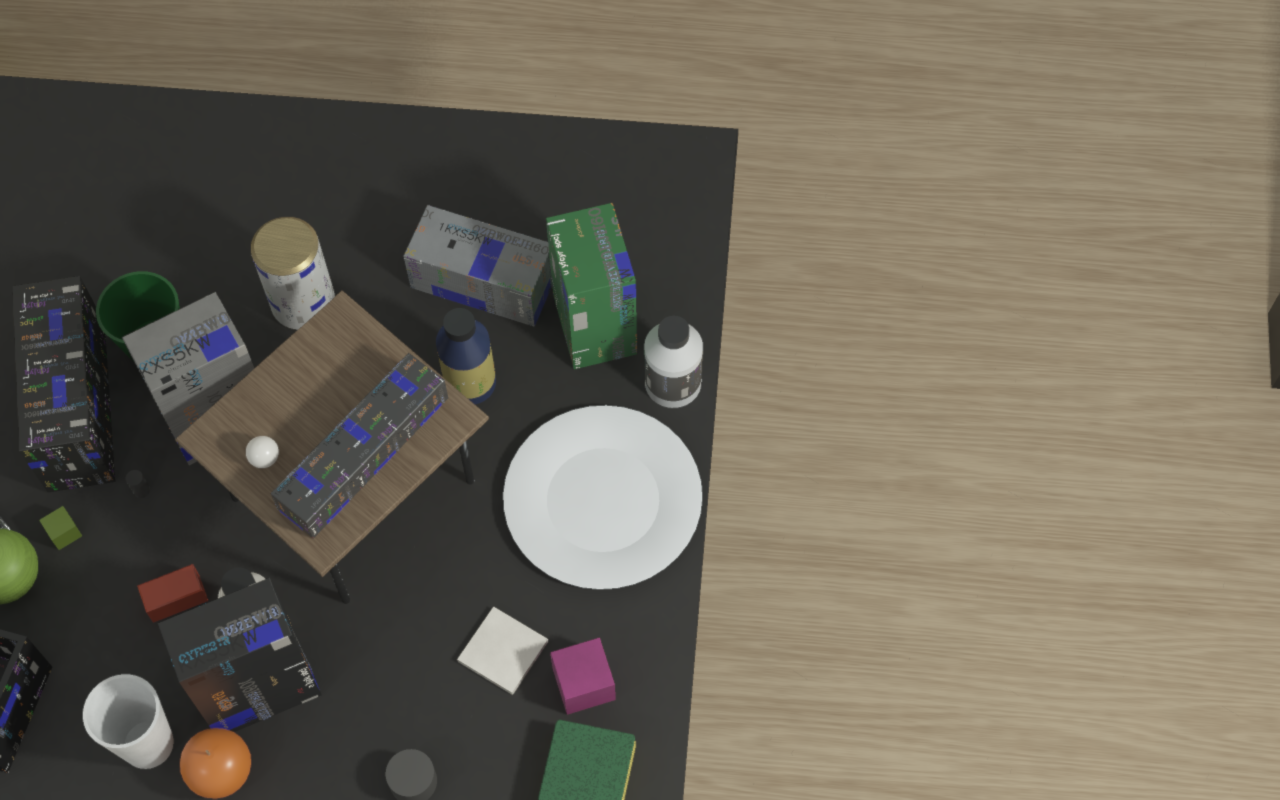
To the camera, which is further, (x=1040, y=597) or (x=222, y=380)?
(x=1040, y=597)

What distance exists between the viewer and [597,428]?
2015 millimetres

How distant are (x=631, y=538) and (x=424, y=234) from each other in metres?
0.374

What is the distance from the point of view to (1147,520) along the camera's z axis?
272.1 cm

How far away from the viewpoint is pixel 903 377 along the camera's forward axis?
281.6cm

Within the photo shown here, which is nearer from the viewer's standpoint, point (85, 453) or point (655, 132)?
point (85, 453)

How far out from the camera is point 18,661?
1.840 metres

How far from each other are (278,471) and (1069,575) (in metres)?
1.239

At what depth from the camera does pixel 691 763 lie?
8.473 feet

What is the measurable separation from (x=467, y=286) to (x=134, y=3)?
1.307 metres

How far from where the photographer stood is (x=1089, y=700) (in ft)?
8.576

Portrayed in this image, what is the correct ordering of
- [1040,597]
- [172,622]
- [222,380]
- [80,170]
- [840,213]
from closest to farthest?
1. [172,622]
2. [222,380]
3. [80,170]
4. [1040,597]
5. [840,213]

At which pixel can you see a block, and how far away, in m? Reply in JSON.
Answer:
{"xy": [60, 528], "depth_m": 1.957}

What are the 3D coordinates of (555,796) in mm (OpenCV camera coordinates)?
(-76, 358, 1834)

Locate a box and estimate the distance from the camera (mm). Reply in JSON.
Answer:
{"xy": [479, 265], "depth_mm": 2031}

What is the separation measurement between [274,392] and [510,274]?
279 millimetres

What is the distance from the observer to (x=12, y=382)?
2054 millimetres

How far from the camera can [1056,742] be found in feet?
8.498

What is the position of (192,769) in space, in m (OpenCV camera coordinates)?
(-0.402, 0.332, 1.825)
